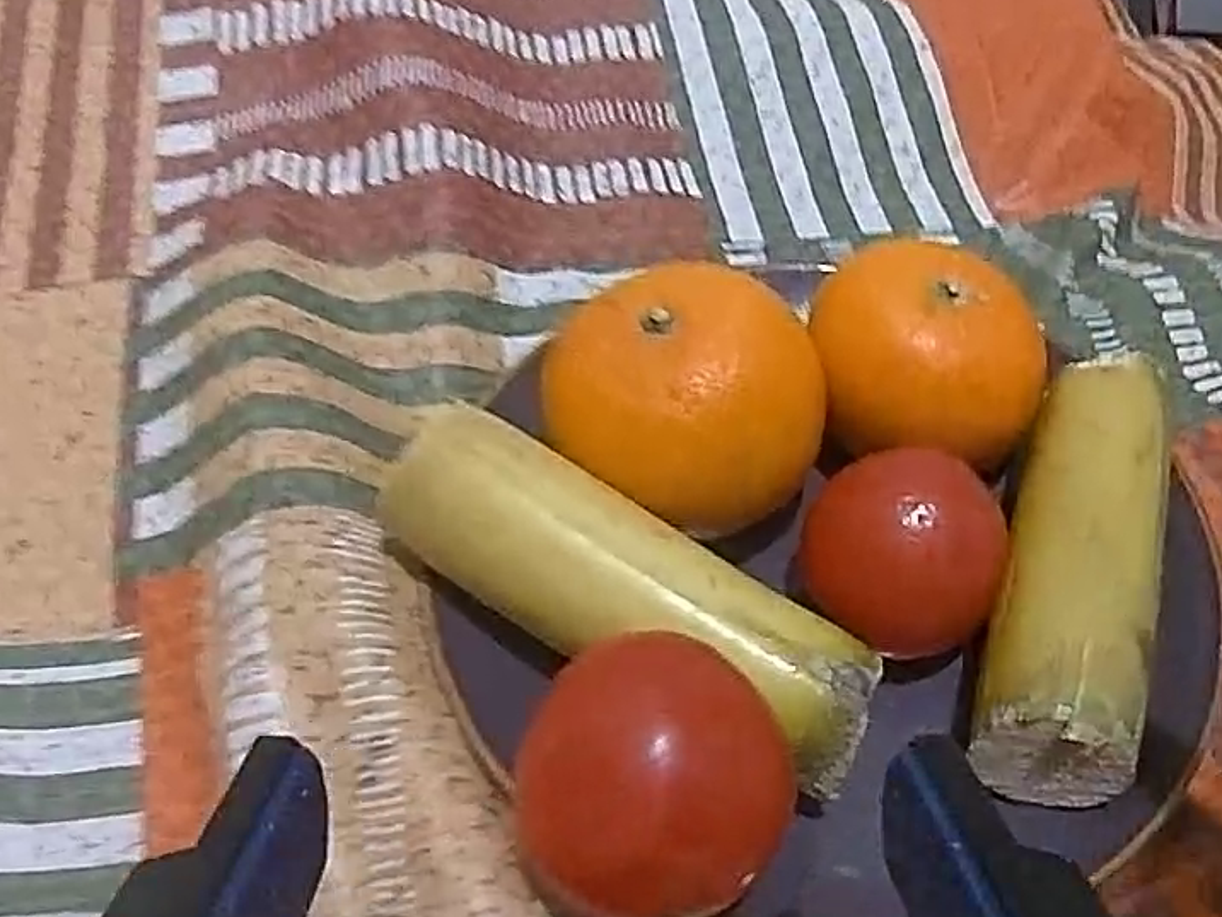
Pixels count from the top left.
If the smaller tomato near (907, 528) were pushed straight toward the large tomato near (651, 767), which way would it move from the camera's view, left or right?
left

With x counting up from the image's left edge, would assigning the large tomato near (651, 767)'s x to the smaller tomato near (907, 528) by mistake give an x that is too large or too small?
too small

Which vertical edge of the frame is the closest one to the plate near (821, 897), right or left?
right

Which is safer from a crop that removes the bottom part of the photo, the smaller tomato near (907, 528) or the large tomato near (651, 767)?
the smaller tomato

